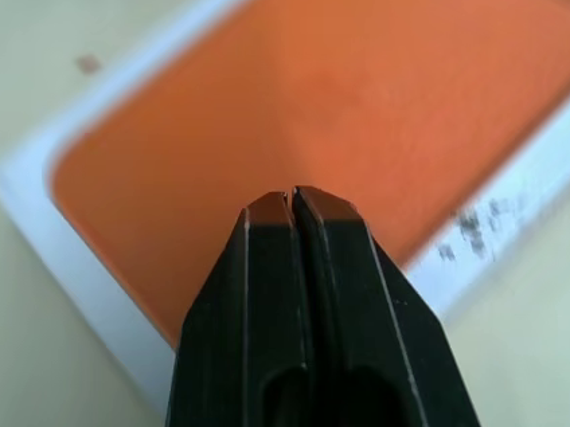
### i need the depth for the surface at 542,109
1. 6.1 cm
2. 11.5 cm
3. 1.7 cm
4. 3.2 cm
2. 11.5 cm

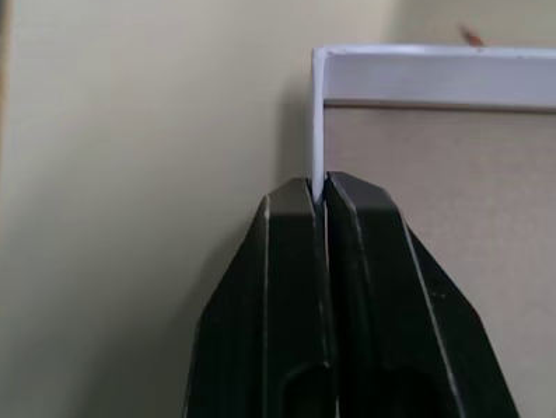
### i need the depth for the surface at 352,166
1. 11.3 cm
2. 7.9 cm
1. 11.3 cm

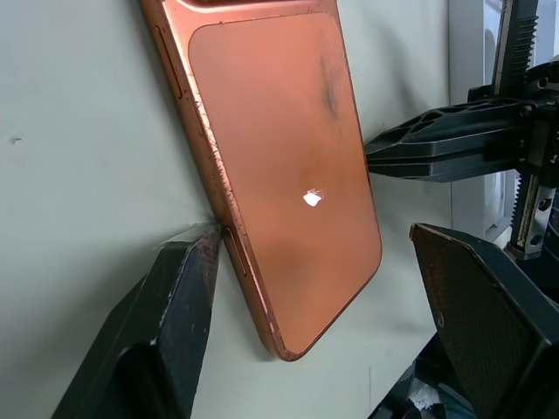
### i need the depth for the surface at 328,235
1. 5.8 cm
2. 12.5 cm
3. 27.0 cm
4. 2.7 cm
2. 12.5 cm

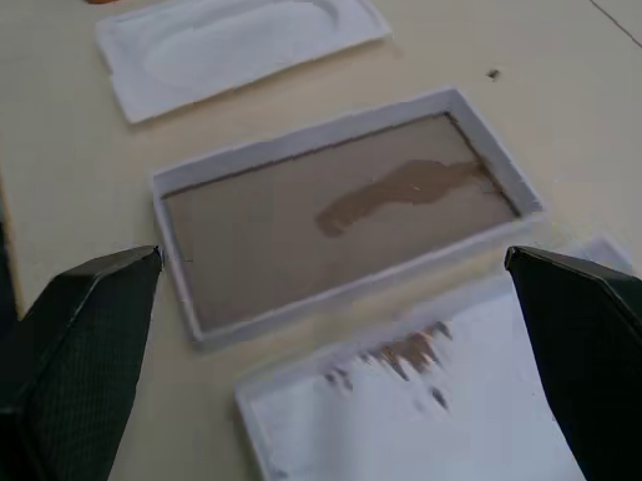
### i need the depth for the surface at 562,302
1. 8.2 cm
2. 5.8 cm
1. 8.2 cm

